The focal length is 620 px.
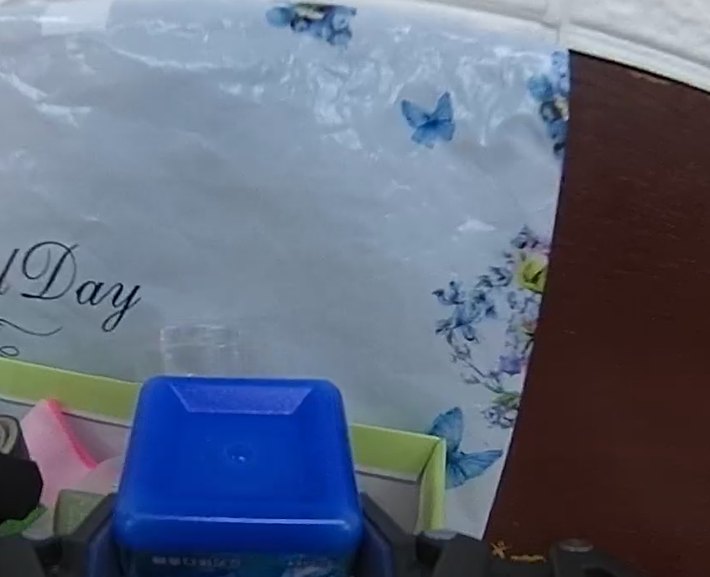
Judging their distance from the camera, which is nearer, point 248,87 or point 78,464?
point 248,87

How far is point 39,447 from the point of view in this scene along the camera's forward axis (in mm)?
229

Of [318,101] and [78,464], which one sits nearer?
[318,101]

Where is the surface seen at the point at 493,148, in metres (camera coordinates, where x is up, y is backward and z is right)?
(0.050, -0.216, 0.050)

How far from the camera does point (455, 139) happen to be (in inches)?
8.54

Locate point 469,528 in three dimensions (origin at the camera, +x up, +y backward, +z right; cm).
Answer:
(-10.2, -25.5, 5.3)

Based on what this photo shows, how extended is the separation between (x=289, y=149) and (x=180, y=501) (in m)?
0.14

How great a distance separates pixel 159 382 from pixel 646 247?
182 mm

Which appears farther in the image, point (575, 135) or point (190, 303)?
point (190, 303)

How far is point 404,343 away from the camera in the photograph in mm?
236

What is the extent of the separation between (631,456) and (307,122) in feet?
0.61

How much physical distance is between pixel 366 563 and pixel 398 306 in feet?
0.43

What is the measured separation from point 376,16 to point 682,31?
0.13m

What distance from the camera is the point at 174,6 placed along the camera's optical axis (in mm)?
213

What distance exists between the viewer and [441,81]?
21.3 cm

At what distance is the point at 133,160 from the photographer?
225 mm

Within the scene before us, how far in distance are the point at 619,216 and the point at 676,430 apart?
0.310 feet

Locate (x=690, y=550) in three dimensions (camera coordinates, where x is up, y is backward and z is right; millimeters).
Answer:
(-117, -251, 168)

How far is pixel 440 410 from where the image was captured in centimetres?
24.1

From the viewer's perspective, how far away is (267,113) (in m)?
0.22

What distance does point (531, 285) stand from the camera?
0.751 ft
